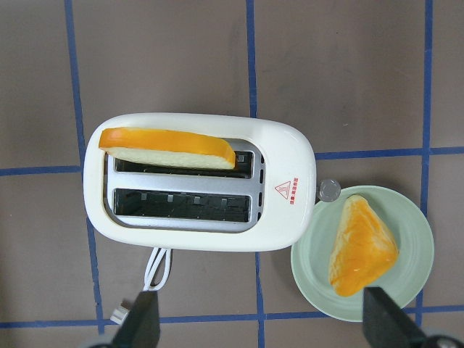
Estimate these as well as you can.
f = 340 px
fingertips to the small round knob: 8 cm right, 3 cm up and 18 cm forward.
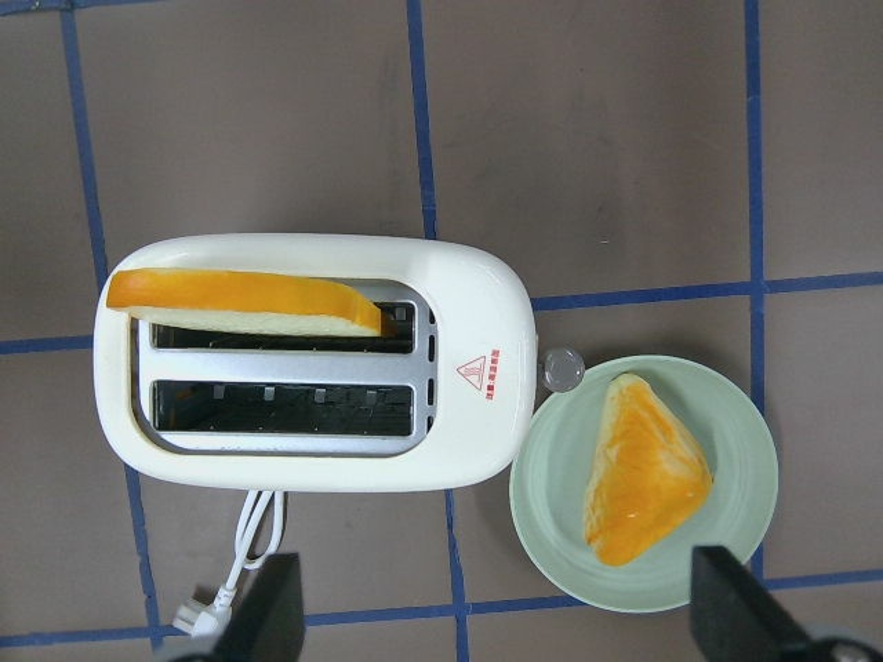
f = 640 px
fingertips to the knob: 5 cm right, 2 cm up and 18 cm forward.
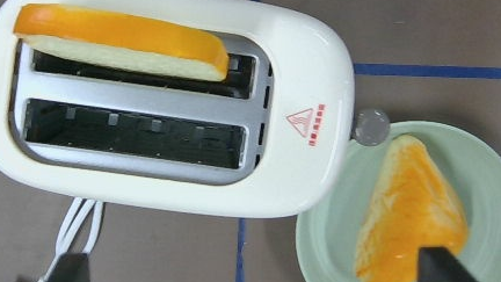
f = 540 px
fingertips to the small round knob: 9 cm right, 0 cm up and 17 cm forward.
